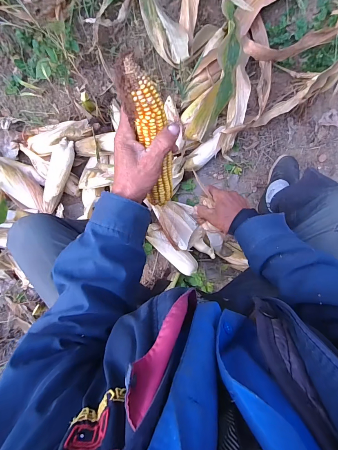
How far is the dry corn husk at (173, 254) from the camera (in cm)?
91.2
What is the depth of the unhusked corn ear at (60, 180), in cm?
89.3
